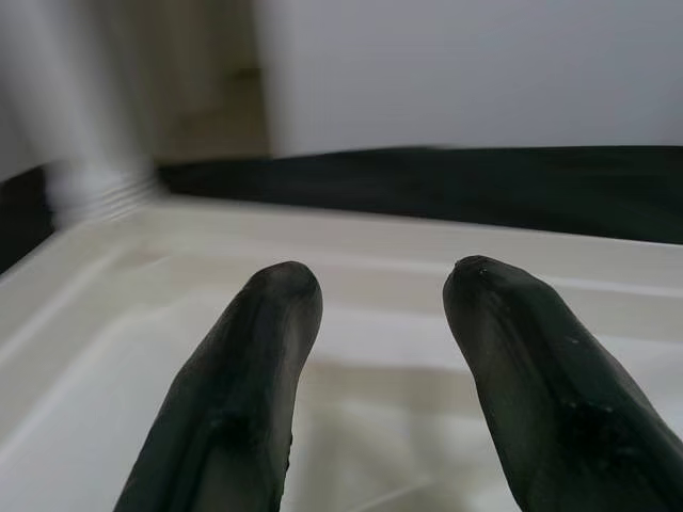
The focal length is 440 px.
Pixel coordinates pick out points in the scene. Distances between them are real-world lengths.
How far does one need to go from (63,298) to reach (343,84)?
0.987 feet

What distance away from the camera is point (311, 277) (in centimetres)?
9.3

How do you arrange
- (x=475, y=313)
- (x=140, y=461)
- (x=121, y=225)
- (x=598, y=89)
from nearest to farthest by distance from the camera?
1. (x=140, y=461)
2. (x=475, y=313)
3. (x=121, y=225)
4. (x=598, y=89)

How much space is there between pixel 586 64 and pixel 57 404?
46.4cm

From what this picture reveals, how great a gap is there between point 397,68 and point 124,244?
28.5 centimetres

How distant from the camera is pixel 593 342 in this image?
0.210 feet

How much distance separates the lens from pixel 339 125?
0.437m

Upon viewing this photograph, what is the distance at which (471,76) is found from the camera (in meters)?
0.401

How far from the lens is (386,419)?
0.596ft

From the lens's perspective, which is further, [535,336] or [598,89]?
[598,89]

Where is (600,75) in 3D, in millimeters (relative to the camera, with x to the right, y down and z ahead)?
(230, -162, 389)

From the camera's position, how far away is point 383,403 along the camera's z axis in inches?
7.26

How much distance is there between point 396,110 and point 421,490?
34.9 cm

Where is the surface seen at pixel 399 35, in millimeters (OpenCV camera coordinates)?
(49, -197, 389)

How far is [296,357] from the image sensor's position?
0.080 meters

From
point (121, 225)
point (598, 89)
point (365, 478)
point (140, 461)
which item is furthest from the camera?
point (598, 89)

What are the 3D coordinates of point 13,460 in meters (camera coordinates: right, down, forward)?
(-0.139, 0.086, 0.180)

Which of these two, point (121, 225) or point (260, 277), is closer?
point (260, 277)

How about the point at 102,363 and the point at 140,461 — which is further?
the point at 102,363

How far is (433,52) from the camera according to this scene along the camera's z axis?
0.393 metres

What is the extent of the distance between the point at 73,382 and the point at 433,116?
364 mm

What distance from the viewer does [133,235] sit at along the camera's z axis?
273mm

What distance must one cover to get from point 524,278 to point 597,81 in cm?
40.6
